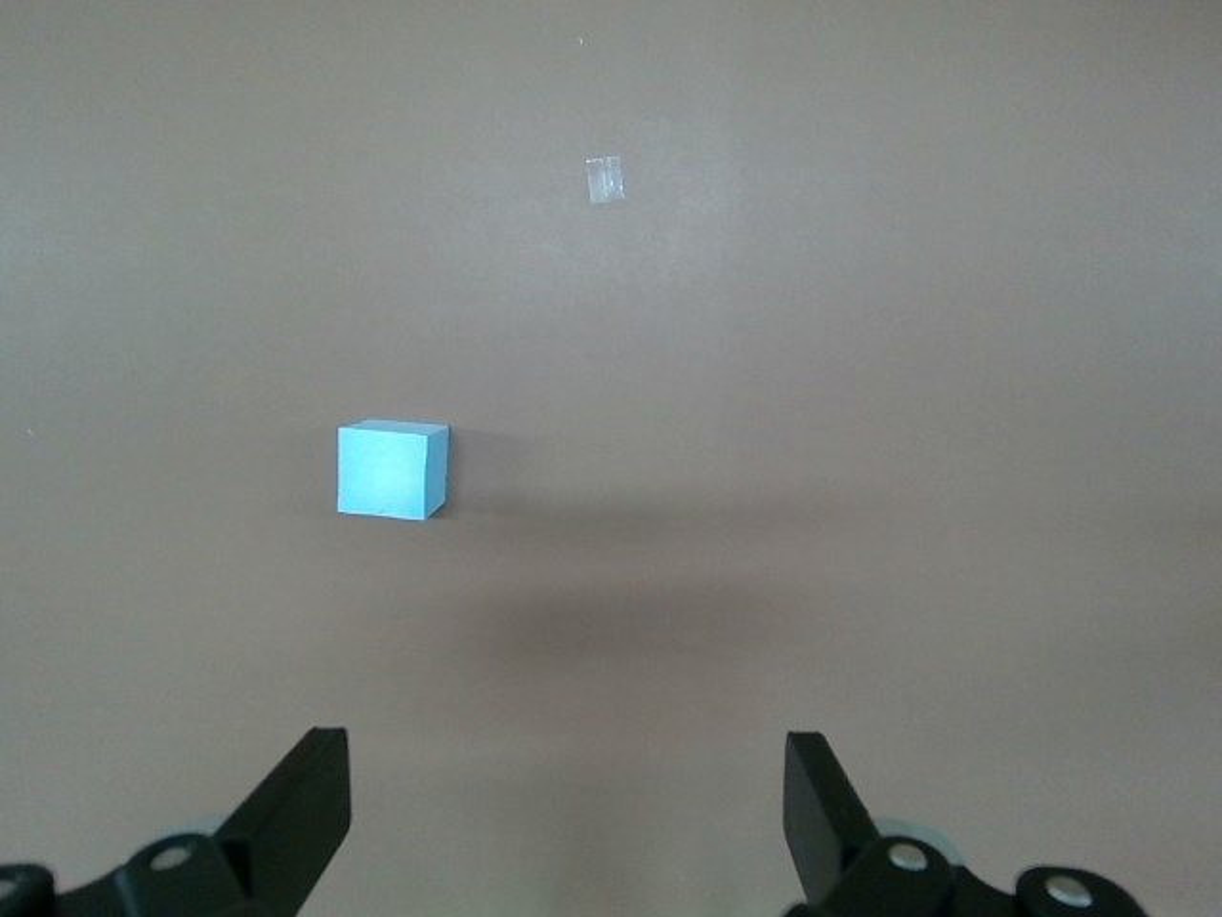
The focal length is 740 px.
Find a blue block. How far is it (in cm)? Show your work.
Position in the image: (394, 472)
Edge pixels: (338, 468), (446, 473)
Size in the image = sqrt((446 - 338)**2 + (473 - 468)**2) = 108 px
Physical size ~ 7.4 cm
Depth = focal length * physical size / size in the image = 740 * 7.4 / 108 = 50.7 cm
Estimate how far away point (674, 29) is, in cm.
49.6
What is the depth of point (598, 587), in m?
0.572
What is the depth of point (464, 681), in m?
0.589
